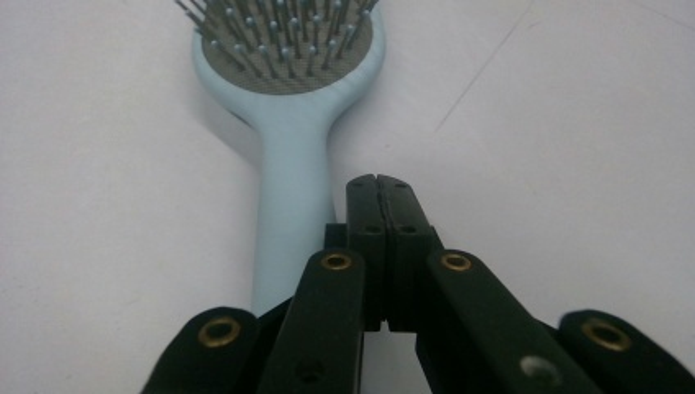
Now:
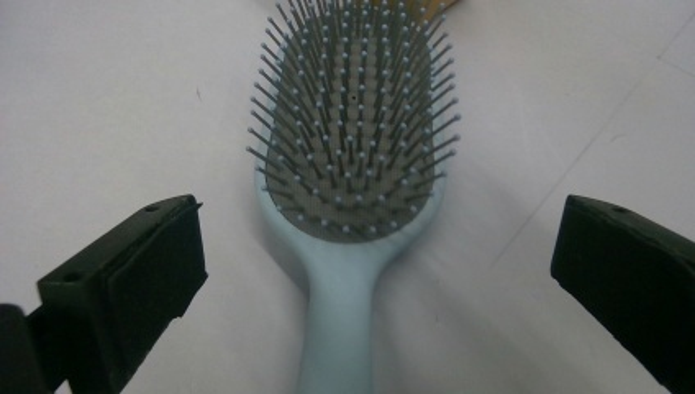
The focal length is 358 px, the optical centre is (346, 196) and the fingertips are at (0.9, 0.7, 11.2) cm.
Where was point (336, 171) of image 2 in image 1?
[274, 26]
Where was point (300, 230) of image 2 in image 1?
[240, 88]
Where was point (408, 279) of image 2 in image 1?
[358, 146]
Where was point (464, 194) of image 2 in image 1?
[403, 74]
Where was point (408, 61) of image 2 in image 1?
out of view
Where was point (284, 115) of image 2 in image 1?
out of view
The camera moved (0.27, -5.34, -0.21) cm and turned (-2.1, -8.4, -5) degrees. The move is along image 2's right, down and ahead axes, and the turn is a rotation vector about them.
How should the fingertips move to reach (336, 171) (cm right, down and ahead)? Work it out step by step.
Same point in image 1: (274, 26)
Lens distortion: small
Corrected for the turn = (274, 26) rotated by (2.1, 8.4, 5) degrees = (342, 9)
Parallax in y = 9 - 171 = -162 px
Pixels from centre = 9 - 196 = -187 px
Depth = (focal length × move down - pixels from centre × move ahead) / parallax = (358 × (-5.34) - (-187) × (-0.21)) / (-162) = (-1911.72 - 39.27) / (-162) = -1950.99 / (-162) = 12.0 cm
Right of the camera = (x - centre x) × depth / focal length = (336 - 346) × 12.0 / 358 = -0.3 cm
Down from the camera = (y - centre y) × depth / focal length = (171 - 196) × 12.0 / 358 = -0.8 cm
Offset = (right, down, depth) - fingertips = (-0.3, -0.8, 12.0) - (0.9, 0.7, 11.2) = (-1.2, -1.5, 0.8) cm
Would the fingertips close on that exact spot? maybe
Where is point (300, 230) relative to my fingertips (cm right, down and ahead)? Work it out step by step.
Same point in image 1: (240, 88)
Lens distortion: small
Corrected for the turn = (240, 88) rotated by (2.1, 8.4, 5) degrees = (304, 71)
Parallax in y = 71 - 230 = -159 px
Pixels from centre = 71 - 196 = -125 px
Depth = (focal length × move down - pixels from centre × move ahead) / parallax = (358 × (-5.34) - (-125) × (-0.21)) / (-159) = (-1911.72 - 26.25) / (-159) = -1937.97 / (-159) = 12.2 cm
Right of the camera = (x - centre x) × depth / focal length = (300 - 346) × 12.2 / 358 = -1.6 cm
Down from the camera = (y - centre y) × depth / focal length = (230 - 196) × 12.2 / 358 = 1.2 cm
Offset = (right, down, depth) - fingertips = (-1.6, 1.2, 12.2) - (0.9, 0.7, 11.2) = (-2.5, 0.5, 1.0) cm
Would the fingertips close on that exact spot? maybe
